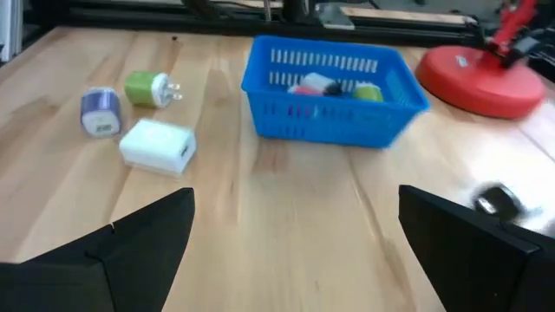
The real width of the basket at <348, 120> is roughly 15 centimetres.
